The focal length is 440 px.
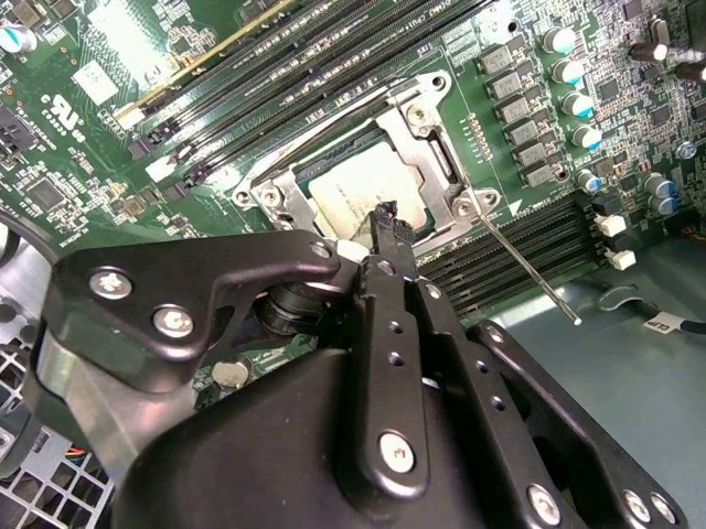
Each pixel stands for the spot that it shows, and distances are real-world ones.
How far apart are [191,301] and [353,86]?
0.121 m

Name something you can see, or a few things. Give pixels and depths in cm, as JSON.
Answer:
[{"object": "lever", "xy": [528, 270], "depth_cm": 19.8}, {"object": "cover", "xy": [437, 127], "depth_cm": 17.4}, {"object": "cpu", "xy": [350, 191], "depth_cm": 18.3}]

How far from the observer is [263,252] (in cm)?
10.2

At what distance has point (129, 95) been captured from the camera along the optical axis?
0.556ft

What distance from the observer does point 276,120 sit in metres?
0.174

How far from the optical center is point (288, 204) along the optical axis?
18.6 centimetres

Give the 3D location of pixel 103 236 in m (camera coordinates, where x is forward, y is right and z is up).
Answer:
(0.200, -0.115, 0.012)

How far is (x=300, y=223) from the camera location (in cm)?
19.1

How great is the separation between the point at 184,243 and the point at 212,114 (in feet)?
0.325

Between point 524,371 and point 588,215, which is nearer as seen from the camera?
point 524,371

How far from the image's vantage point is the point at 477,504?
70 mm

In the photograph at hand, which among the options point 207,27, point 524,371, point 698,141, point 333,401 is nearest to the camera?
point 333,401

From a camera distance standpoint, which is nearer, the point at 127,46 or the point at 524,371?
the point at 524,371

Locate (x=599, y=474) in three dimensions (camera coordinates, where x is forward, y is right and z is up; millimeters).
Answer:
(83, 48, -41)

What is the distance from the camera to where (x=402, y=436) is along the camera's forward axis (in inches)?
2.67

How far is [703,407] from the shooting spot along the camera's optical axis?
0.496ft

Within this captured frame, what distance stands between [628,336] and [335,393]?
0.533 feet

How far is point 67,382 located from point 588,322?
0.674 feet
